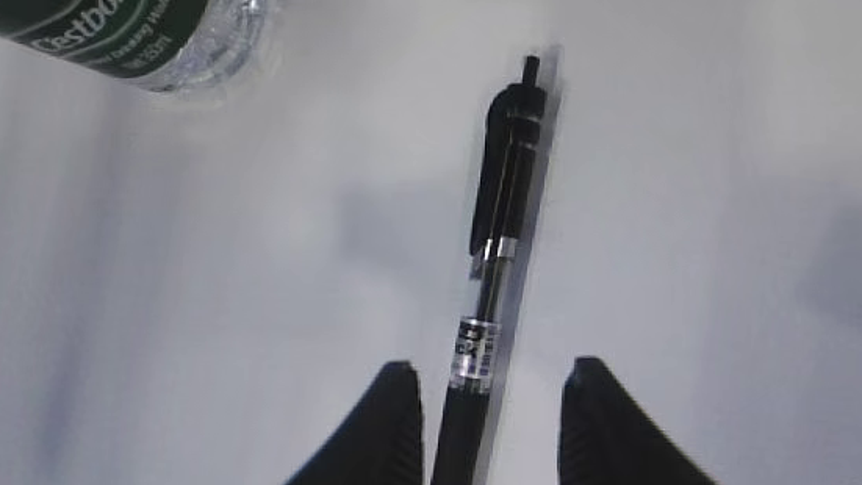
How far must the end effector move forward until its tips are level with the pen at pixel <515, 113>, in centimeters? Use a full sentence.
Answer:
Looking down the gripper's axis, the fingertips are behind the pen at pixel <515, 113> by 10.3 centimetres.
To center the pen at pixel <515, 113> on the gripper's axis, what sideways and vertical motion is required, in centimeters? Use a full sentence.
Answer:
The end effector points straight at the pen at pixel <515, 113> after shifting 1.0 centimetres right and 1.3 centimetres up.
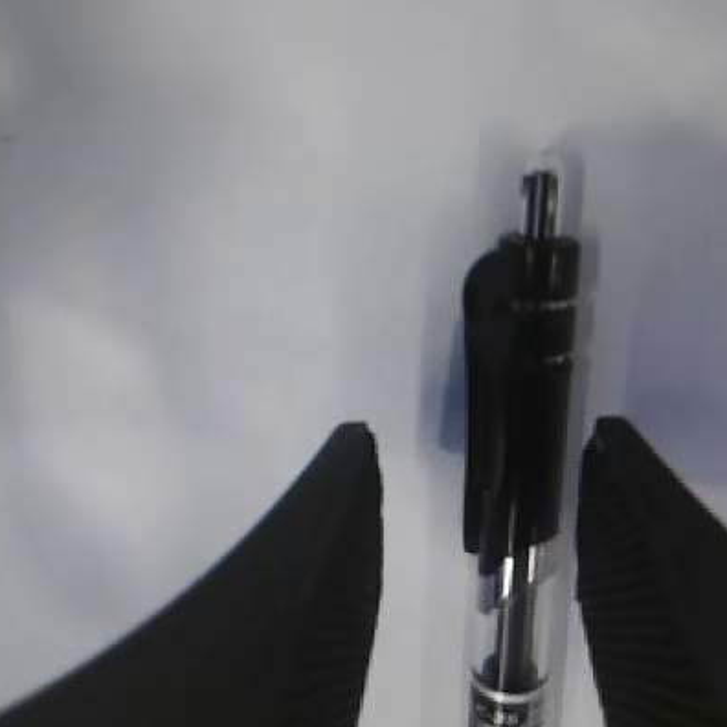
How far must the end effector move forward until its tips are level with the pen at pixel <522, 287>, in centimeters? Use a full sentence.
Answer:
Looking down the gripper's axis, the fingertips are behind the pen at pixel <522, 287> by 0.8 centimetres.
To center the pen at pixel <522, 287> on the gripper's axis, what sideways and vertical motion is required, in centimeters? Use a full sentence.
Answer:
The end effector points straight at the pen at pixel <522, 287> after shifting 0.7 centimetres right and 2.0 centimetres up.
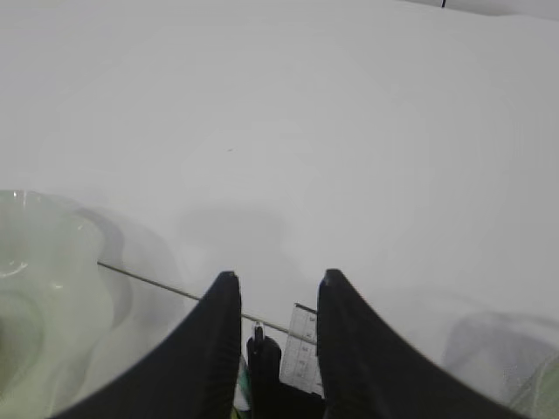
How far must the end effector move forward until its tips are level with the ruler at pixel <300, 373>, in centimeters? Use a full sentence.
Answer:
Looking down the gripper's axis, the fingertips are behind the ruler at pixel <300, 373> by 5.0 centimetres.
To center the ruler at pixel <300, 373> on the gripper's axis, what sideways and vertical motion is required, in centimeters? Use a full sentence.
Answer:
The end effector points straight at the ruler at pixel <300, 373> after shifting 1.2 centimetres right and 8.9 centimetres down.
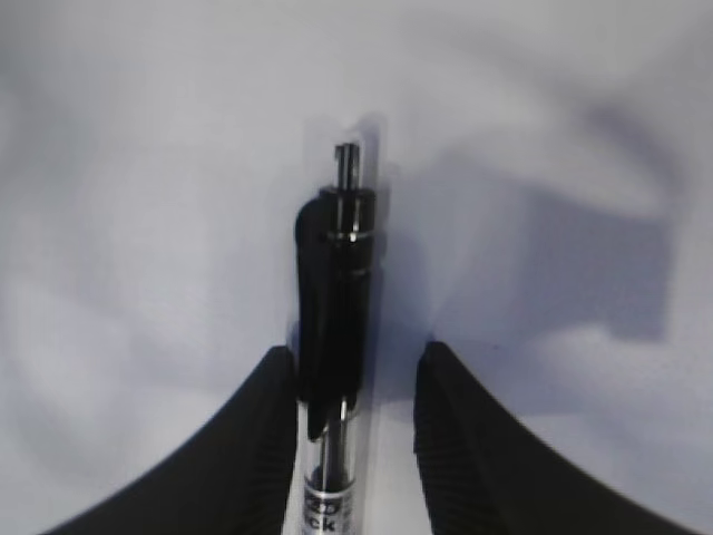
To center the pen at pixel <335, 223> on the gripper's axis, what sideways and vertical motion is required, in centimeters? Use a full sentence.
Answer:
The end effector points straight at the pen at pixel <335, 223> after shifting 0.3 centimetres left and 3.4 centimetres up.
